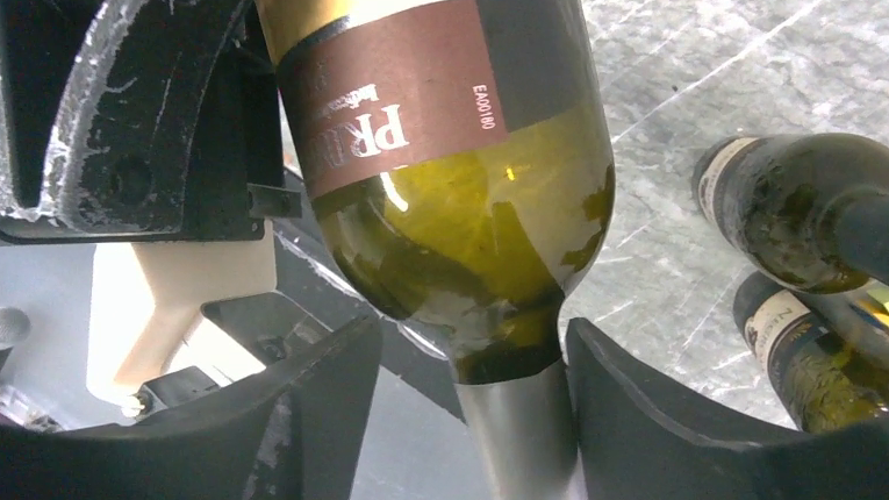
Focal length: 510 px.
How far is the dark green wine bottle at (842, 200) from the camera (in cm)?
22.3
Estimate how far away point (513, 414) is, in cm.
12.1
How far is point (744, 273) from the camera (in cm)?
42.2
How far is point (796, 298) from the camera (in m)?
0.334
